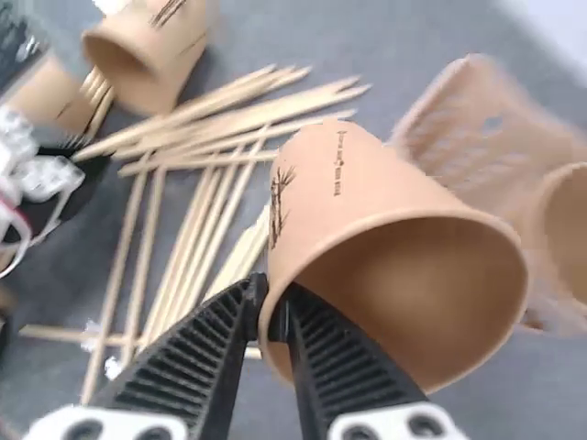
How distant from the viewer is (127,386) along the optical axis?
0.08m

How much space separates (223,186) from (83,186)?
0.332 feet

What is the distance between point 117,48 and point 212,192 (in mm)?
132

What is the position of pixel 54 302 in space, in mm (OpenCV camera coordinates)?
(-175, 58, 293)

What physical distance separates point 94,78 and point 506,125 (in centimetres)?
30.3

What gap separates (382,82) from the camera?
15.21 inches

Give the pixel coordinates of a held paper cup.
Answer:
[394,265]

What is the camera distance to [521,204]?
21.0cm

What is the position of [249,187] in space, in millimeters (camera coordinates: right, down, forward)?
(-43, -27, 339)

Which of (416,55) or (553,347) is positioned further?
(416,55)

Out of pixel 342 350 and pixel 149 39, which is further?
pixel 149 39

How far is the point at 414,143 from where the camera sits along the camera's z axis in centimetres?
27.9

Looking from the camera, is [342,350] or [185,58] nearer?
[342,350]

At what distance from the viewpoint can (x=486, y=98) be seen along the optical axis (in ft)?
0.72

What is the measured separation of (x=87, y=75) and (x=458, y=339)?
0.34 m

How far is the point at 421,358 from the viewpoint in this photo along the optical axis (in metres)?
0.15

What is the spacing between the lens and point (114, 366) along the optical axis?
11.40 inches

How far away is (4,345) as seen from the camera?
0.28 metres
